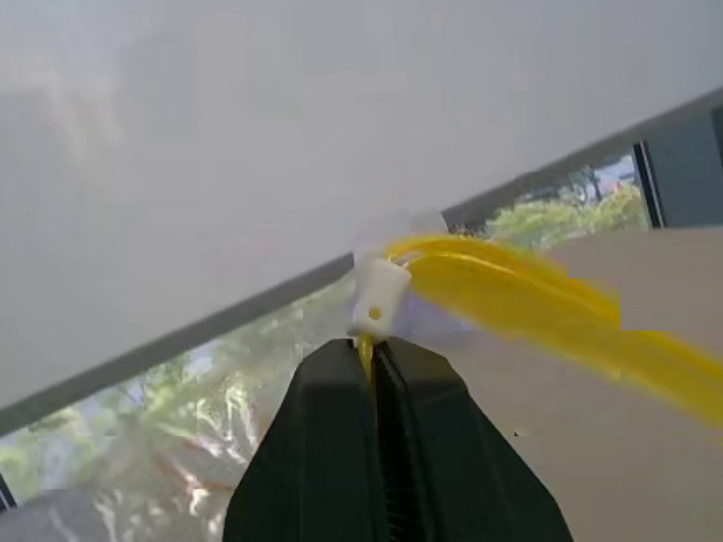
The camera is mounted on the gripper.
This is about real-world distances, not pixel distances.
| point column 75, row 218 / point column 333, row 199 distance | 296 mm |
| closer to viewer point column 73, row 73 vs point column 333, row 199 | point column 73, row 73 |
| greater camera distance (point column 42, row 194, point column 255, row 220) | point column 255, row 220 |
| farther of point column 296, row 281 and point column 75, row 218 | point column 296, row 281 |
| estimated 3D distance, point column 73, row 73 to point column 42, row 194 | 127 mm |
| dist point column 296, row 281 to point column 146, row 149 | 223 mm |
